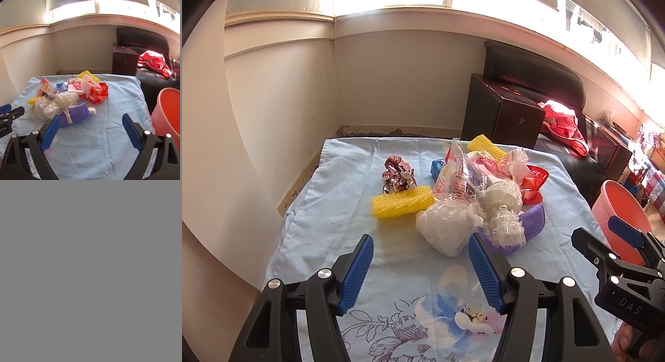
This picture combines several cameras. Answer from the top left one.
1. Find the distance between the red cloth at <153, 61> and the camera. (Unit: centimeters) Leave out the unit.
67.0
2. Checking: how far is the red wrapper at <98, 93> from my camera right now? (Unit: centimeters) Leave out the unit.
25.5
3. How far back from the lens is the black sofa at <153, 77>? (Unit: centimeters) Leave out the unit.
57.3
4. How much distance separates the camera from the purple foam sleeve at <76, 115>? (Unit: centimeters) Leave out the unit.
19.0
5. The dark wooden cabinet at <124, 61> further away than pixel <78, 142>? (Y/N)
Y
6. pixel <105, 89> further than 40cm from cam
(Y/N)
N
